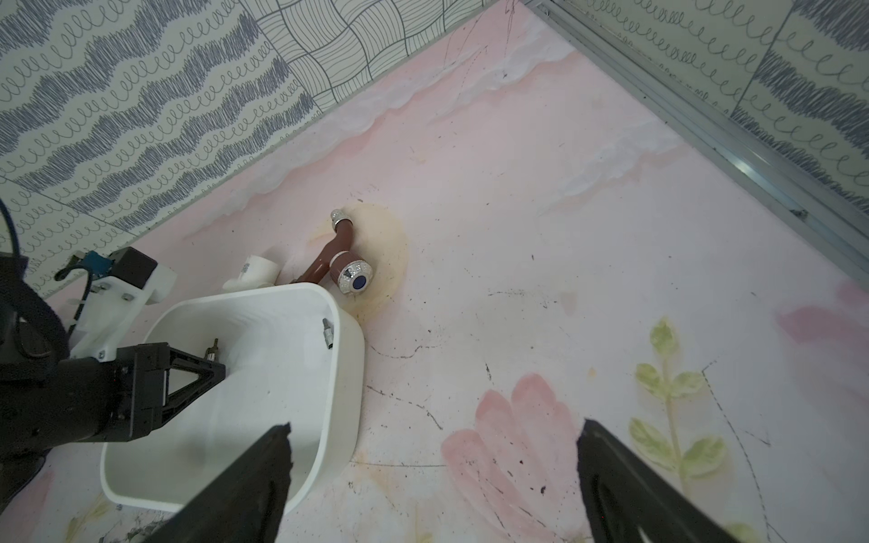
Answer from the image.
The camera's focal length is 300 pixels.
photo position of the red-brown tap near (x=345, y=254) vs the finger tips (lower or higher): Higher.
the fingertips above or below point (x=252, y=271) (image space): Below.
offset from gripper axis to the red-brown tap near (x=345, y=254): Left: 91 mm, down: 43 mm.
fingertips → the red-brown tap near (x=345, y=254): 245 mm.
